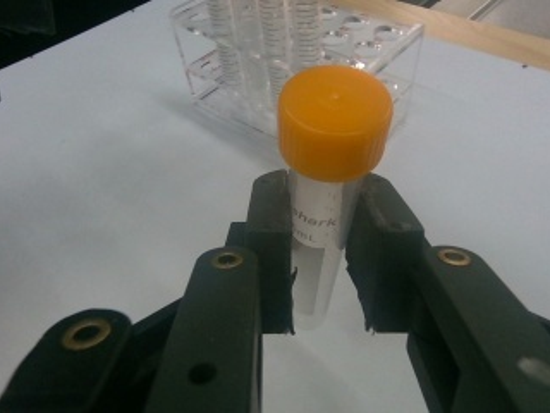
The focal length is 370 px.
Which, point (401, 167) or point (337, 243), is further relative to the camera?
point (401, 167)

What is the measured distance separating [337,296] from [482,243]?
0.296 feet

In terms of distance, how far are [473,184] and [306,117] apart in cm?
21.7

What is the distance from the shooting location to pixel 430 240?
213mm

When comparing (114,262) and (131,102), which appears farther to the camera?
(131,102)

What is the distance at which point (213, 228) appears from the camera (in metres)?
0.23

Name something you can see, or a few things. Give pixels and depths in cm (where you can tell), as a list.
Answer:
- clear plastic rack [298, 61]
- orange cap [334, 123]: 5.6 cm

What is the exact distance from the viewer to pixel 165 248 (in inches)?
8.86

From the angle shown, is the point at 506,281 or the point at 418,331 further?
the point at 506,281

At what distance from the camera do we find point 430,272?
69mm

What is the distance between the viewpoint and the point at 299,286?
10.3 centimetres

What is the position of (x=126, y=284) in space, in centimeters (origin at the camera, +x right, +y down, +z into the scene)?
(-8.3, 4.4, 21.1)

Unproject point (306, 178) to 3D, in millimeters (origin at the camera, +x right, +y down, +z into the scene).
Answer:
(6, -5, 69)

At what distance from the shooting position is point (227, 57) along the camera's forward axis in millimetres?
257

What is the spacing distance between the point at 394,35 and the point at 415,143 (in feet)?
0.25

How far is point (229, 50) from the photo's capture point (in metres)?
0.25

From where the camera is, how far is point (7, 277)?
0.724 ft

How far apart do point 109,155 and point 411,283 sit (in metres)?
0.26
